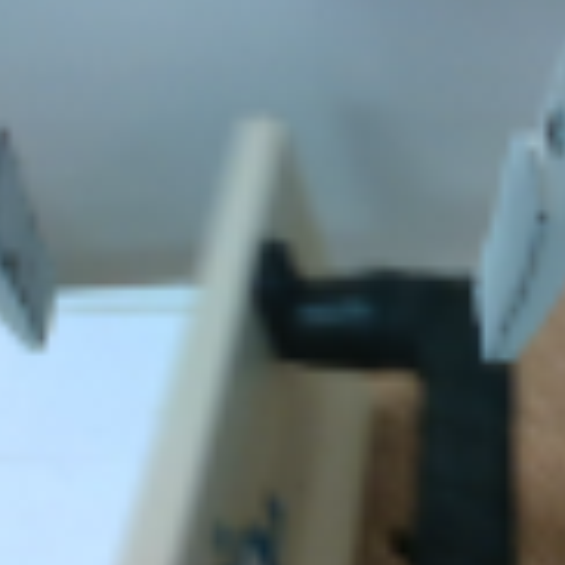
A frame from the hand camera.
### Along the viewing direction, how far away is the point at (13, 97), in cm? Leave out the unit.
48.5

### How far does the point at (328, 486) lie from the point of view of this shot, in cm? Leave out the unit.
40.8

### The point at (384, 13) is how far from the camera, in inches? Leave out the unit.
17.0

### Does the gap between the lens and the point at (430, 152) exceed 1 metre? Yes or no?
No

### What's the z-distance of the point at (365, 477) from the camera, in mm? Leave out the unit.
469

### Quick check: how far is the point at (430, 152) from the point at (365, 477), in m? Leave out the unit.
0.162

